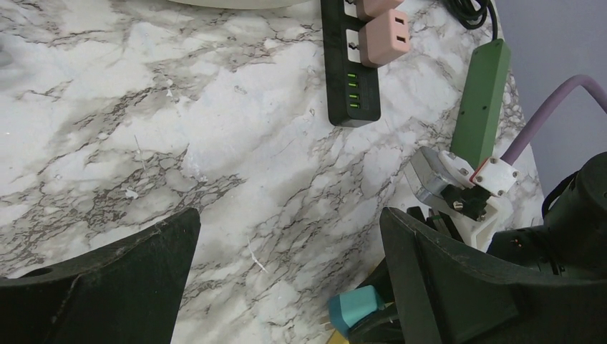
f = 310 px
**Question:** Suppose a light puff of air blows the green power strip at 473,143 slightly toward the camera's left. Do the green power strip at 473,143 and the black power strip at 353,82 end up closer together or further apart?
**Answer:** closer together

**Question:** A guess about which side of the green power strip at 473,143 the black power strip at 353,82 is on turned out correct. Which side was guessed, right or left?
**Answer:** left

